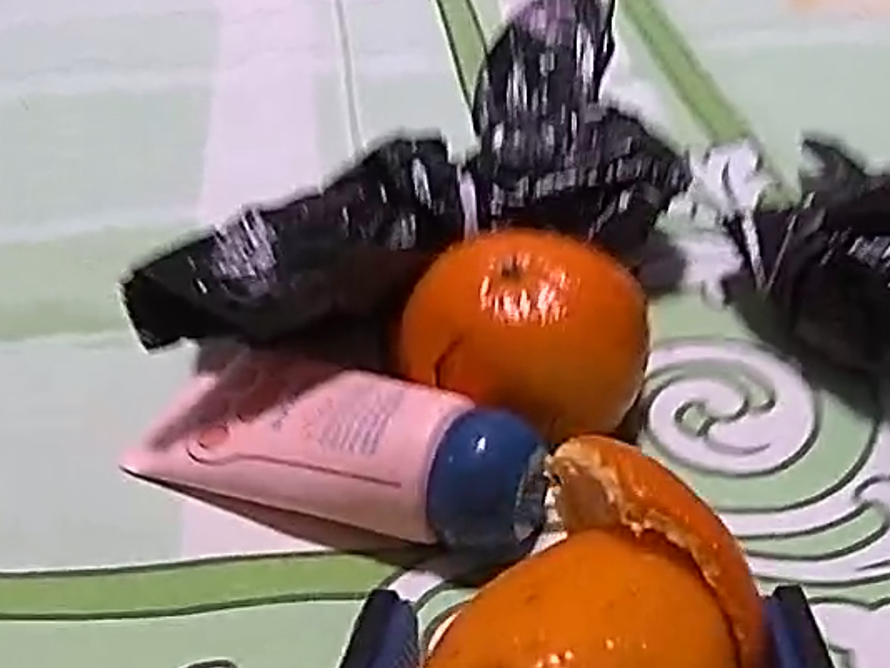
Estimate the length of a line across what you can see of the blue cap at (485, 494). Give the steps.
Actual size ≈ 3.2 cm
Edge pixels: (485, 408), (485, 553)
Apparent size = 553 − 408 = 145 px
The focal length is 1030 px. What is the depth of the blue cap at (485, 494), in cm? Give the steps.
Depth = focal length × actual size ÷ apparent size = 1030 × 3.2 ÷ 145 = 22.7 cm
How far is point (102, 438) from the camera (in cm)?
23.8
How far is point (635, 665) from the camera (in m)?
0.10
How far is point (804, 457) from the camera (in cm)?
26.0
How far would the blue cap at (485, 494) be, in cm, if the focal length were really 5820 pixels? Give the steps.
Depth = focal length × actual size ÷ apparent size = 5820 × 3.2 ÷ 145 = 128.4 cm
